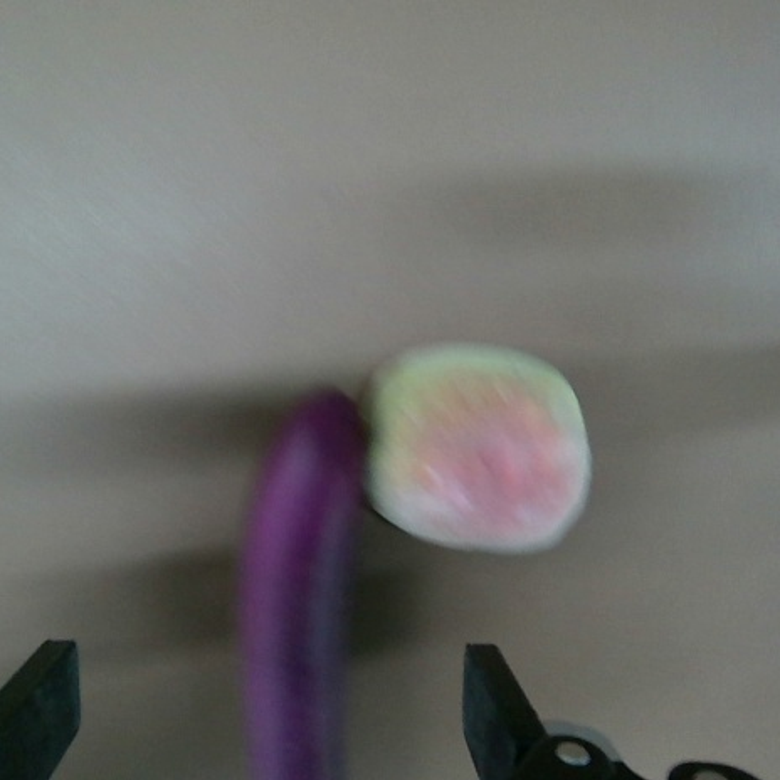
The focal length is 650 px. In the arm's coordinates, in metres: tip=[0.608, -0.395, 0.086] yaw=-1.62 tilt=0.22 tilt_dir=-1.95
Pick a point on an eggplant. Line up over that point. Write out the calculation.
Eggplant: at (296, 589)
Spot straight below the gripper: (245, 561)
Gap right in the picture ≈ 0.015 m
Gap up in the picture ≈ -0.006 m
Picture right, in the arm's axes = (cos(yaw), sin(yaw)) = (cos(-1.62), sin(-1.62)) = (-0.049, -0.999)
Picture up, in the arm's axes = (-sin(yaw), cos(yaw)) = (0.999, -0.049)
Move = gap right × picture right + gap up × picture up = 0.015 × (-0.049, -0.999) + (-0.006) × (0.999, -0.049) = (-0.007, -0.015) m
Target = tip + move = (0.608, -0.395) + (-0.007, -0.015) = (0.601, -0.410) m
Distance to move = √((-0.007)² + (-0.015)²) = 0.017 m
Lined up already (within 0.02 m)? 0.017 < 0.02, so yes
